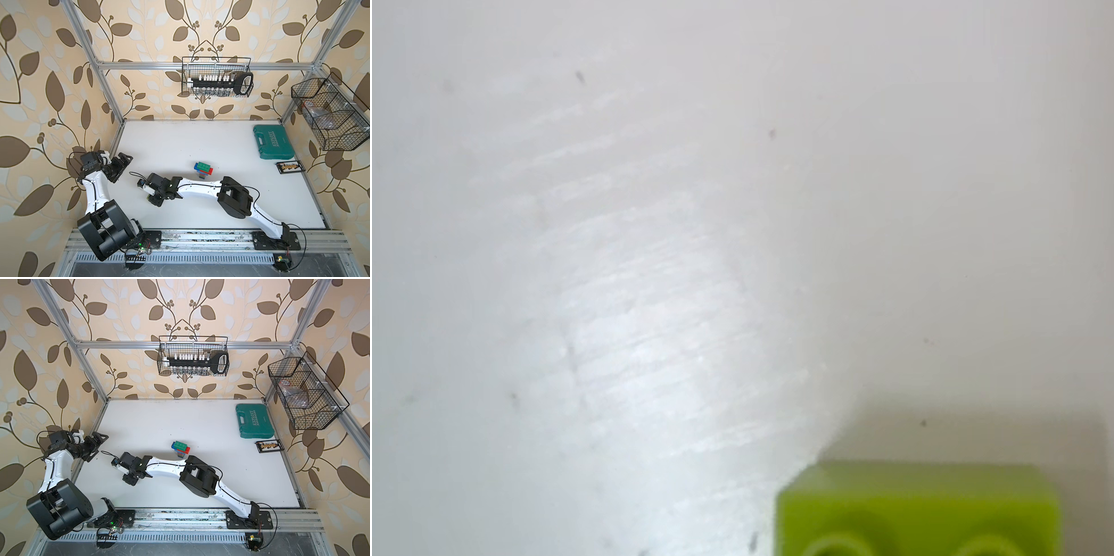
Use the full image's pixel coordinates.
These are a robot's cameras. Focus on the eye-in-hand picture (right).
From the camera, how far is the spot at pixel 547,277? In cm, please. A rough figure will do. Leave out the unit.
12

What's the depth of the spot at pixel 485,378 in this frame? In cm, please. A rough figure will do. Leave out the unit.
12

depth from camera for the spot at pixel 762,285
In cm, please. A rough figure will do. Leave out the unit.
11

Where along the depth axis is the spot at pixel 1093,466, counting from the camera? In cm, please. A rough figure will do. Leave out the unit.
9

What's the camera's distance to the spot at pixel 1022,247? In cm, please. A rough figure will do. Leave out the unit.
10

Does the spot at pixel 916,346 sit beyond the 5 centimeters mark from the camera? Write 1 for yes and 0 for no.
1

Measure the straight-line distance from the spot at pixel 1022,247 to the spot at pixel 1093,466. In cm, please. A rough figure will do. Leave out the unit.
3

